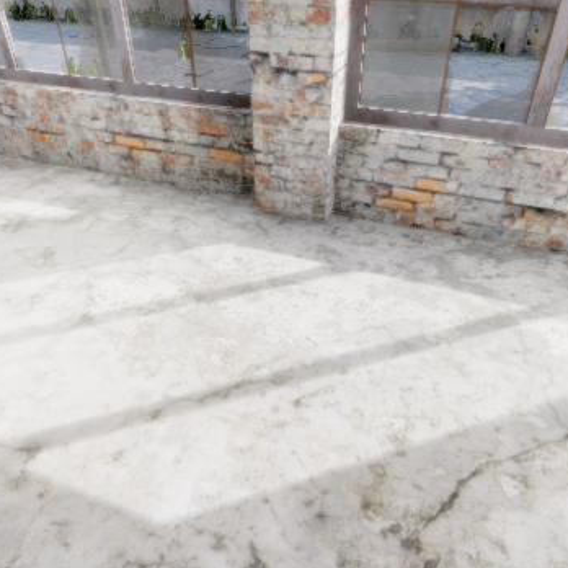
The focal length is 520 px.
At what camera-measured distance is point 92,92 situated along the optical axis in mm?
4790

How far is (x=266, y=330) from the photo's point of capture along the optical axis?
3.08 metres

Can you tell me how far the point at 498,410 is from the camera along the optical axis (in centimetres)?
253

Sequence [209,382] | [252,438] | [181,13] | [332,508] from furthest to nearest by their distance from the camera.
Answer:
[181,13] → [209,382] → [252,438] → [332,508]

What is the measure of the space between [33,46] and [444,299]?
692 inches

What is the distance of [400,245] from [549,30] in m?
15.1

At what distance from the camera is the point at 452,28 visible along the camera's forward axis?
16.7m

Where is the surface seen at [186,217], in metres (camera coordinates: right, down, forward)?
(-0.79, -0.50, 4.33)

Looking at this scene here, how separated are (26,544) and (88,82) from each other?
13.3 ft

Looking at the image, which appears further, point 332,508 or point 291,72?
point 291,72

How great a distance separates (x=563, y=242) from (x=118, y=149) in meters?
3.77

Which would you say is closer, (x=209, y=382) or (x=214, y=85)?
(x=209, y=382)

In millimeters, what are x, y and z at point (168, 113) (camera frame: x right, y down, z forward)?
(-955, -1366, 4522)

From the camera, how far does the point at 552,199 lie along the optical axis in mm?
3673

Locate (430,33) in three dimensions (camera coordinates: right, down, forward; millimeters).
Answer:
(4388, -7387, 16961)

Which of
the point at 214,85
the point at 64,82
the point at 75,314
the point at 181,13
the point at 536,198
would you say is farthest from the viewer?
the point at 181,13

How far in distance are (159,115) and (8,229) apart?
1.53 meters

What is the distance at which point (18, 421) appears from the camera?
246 cm

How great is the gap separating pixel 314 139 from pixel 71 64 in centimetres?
1162

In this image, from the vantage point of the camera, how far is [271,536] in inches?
77.0

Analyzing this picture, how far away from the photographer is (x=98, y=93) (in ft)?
15.6

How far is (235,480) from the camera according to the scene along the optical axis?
85.7 inches

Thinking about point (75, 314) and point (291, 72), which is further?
point (291, 72)
